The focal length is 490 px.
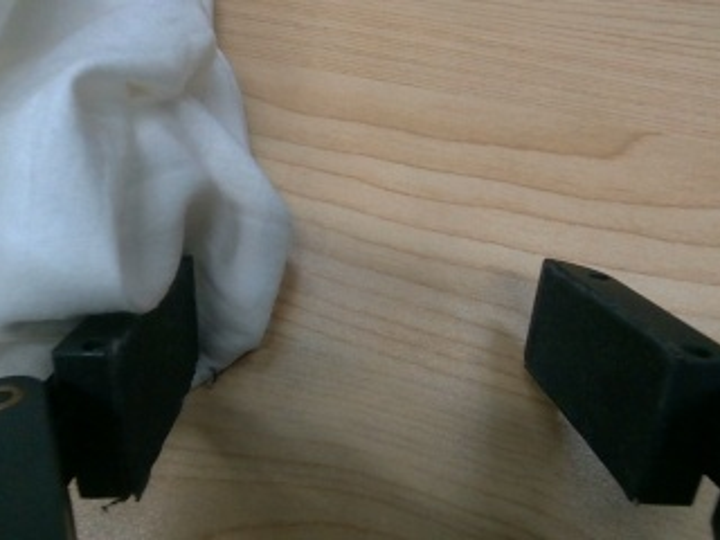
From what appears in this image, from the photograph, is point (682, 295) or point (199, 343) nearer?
point (199, 343)

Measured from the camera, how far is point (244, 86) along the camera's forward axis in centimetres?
15.1

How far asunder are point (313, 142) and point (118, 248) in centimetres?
8.1

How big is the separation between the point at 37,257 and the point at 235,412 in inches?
2.10

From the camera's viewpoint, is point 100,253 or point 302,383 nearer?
point 100,253

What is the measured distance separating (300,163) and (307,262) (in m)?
0.03

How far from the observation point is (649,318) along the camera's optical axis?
0.238 ft

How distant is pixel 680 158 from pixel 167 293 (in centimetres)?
13.6

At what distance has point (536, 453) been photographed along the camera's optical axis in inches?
3.92

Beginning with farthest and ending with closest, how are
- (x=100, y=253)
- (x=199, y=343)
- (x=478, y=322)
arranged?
(x=478, y=322), (x=199, y=343), (x=100, y=253)

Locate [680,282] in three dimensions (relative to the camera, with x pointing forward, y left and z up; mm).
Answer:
(120, -74, -3)

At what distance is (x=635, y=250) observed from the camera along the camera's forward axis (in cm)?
12.4

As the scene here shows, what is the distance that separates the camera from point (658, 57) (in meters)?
0.16

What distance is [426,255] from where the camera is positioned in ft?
0.40

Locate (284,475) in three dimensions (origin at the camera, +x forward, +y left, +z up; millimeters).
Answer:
(96, 15, -41)

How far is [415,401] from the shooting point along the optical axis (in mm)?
104

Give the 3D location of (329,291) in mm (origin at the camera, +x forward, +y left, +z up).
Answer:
(116, 7, -5)

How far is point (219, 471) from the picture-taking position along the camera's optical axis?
95 millimetres

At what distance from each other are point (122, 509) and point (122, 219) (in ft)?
0.19

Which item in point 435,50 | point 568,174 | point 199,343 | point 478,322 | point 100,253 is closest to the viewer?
point 100,253

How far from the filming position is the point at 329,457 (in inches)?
3.84

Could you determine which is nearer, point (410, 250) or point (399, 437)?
point (399, 437)

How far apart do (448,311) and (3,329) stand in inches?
3.40
